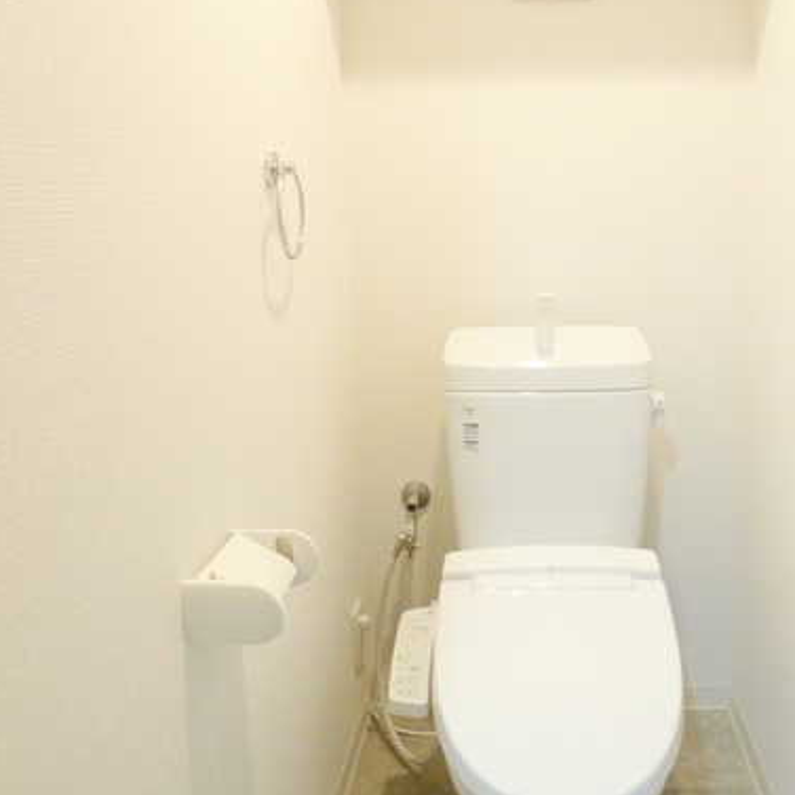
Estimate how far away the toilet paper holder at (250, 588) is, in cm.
115.9
